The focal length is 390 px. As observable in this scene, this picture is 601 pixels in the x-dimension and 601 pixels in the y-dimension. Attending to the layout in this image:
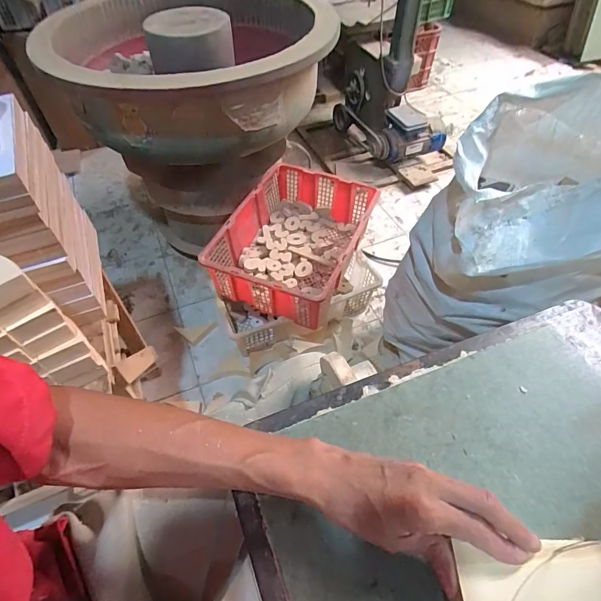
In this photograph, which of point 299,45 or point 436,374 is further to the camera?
point 299,45

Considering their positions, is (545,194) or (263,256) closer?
(545,194)

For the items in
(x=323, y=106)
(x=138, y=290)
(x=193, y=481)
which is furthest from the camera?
(x=323, y=106)

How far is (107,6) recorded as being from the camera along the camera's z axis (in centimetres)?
120.4

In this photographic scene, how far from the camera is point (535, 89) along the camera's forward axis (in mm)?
708

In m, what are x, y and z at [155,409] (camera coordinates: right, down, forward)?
(-0.119, 0.089, 0.318)

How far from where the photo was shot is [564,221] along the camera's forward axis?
0.672 m

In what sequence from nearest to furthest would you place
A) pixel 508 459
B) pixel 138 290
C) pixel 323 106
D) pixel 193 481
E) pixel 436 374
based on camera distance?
1. pixel 193 481
2. pixel 508 459
3. pixel 436 374
4. pixel 138 290
5. pixel 323 106

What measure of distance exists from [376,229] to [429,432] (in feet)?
3.992

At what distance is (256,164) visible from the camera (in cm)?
117.1

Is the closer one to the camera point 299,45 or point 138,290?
point 299,45

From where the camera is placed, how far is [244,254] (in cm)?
116.5

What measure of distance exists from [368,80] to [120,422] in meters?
1.753

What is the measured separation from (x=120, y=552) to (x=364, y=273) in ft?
3.338

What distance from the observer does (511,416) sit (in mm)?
389

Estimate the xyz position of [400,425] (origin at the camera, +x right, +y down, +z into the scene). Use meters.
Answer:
(0.095, 0.118, 0.379)

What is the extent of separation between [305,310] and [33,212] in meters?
0.654

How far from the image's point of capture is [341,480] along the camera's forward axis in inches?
12.08

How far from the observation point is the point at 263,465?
30.7 cm

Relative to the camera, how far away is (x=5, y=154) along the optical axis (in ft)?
1.557

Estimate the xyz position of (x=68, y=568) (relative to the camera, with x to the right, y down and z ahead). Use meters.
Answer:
(-0.221, 0.253, 0.371)

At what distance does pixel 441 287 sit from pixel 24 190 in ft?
2.532
